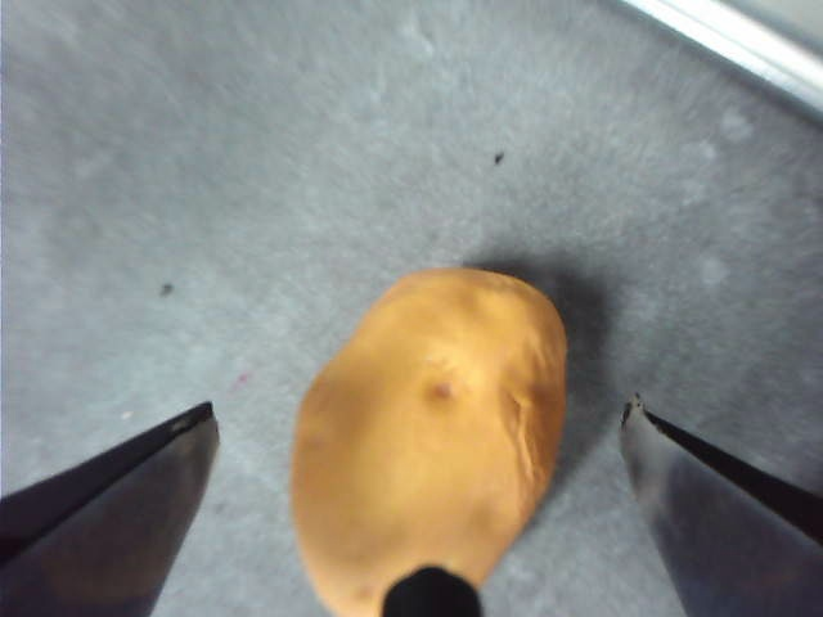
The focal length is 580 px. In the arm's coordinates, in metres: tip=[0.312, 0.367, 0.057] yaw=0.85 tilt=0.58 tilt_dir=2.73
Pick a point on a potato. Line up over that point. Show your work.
Potato: pixel (431, 431)
Going straight down, the gripper lands at: (421, 418)
Gap right in the picture ~ 0.004 m
Gap up in the picture ~ -0.002 m
Picture right, in the arm's axes = (cos(yaw), sin(yaw)) = (cos(0.85), sin(0.85)) = (0.660, 0.751)
Picture up, in the arm's axes = (-sin(yaw), cos(yaw)) = (-0.751, 0.660)
Move = gap right * picture right + gap up * picture up = 0.004 * (0.660, 0.751) + (-0.002) * (-0.751, 0.660) = (0.004, 0.002) m
Goal = tip + move = (0.312, 0.367) + (0.004, 0.002) = (0.316, 0.369) m
Length of the move = sqrt(0.004**2 + 0.002**2) = 0.004 m
Lined up before the move (within 0.02 m)? 0.004 < 0.02, so yes
